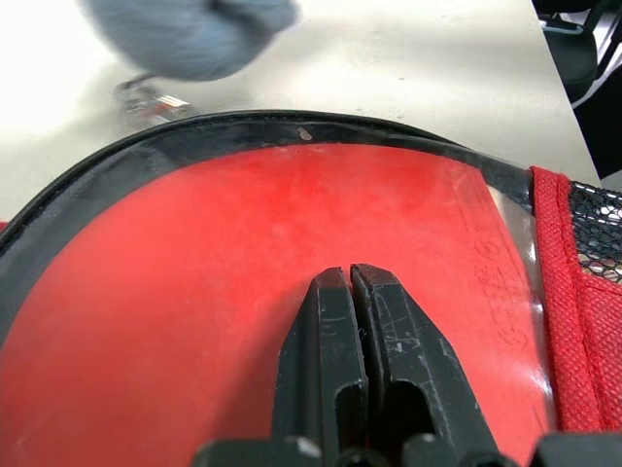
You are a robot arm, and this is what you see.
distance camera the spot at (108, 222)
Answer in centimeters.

12.1

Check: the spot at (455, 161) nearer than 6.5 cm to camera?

no

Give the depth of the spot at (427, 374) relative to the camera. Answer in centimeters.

6.1

